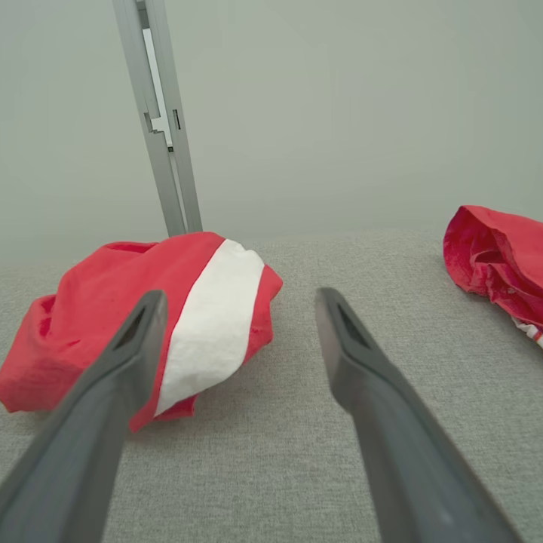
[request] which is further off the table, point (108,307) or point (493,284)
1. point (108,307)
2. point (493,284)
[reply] 1
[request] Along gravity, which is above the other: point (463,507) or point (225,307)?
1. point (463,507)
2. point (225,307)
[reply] 1
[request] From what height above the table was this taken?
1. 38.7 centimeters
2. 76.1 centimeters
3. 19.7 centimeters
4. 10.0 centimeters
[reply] 3
